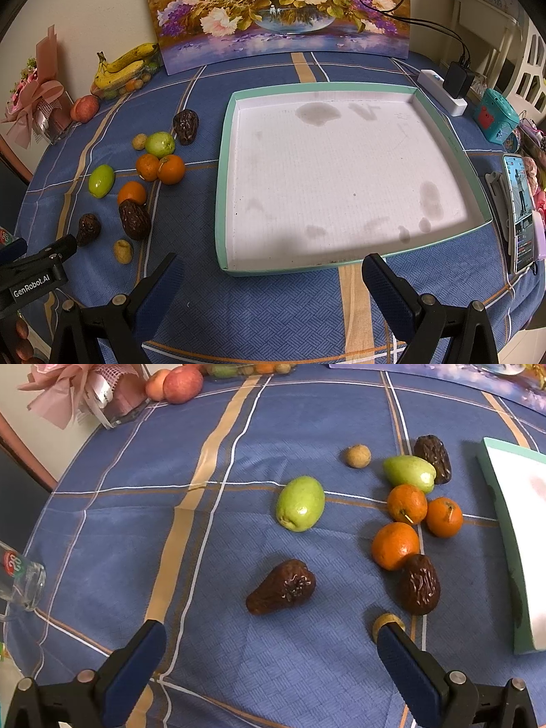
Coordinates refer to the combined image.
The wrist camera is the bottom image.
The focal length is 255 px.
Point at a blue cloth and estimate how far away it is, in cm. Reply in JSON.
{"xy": [183, 463], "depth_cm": 30.0}
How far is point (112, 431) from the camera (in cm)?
42.4
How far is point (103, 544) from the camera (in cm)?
27.2
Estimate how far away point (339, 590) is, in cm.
19.1
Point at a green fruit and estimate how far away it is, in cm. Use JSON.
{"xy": [300, 508], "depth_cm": 19.9}
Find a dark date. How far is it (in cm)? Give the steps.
Pixel: (283, 587)
Edges: (254, 614), (308, 569)
Size in the image = √((308 - 254)² + (614 - 569)²) = 70 px
True size ≈ 5.3 cm
Depth = focal length · true size / size in the image = 255 · 5.3 / 70 = 19.3 cm
